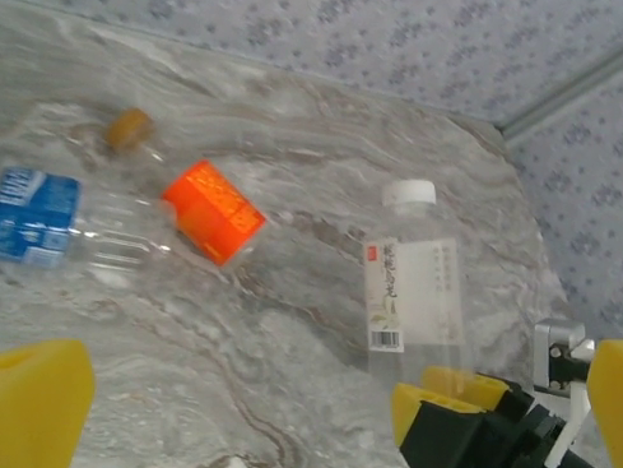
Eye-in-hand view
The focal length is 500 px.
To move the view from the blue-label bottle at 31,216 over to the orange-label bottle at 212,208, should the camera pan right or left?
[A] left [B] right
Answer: [B]
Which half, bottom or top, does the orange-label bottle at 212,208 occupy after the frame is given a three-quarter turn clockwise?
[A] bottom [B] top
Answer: [A]
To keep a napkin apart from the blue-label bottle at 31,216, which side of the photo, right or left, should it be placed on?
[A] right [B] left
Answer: [A]
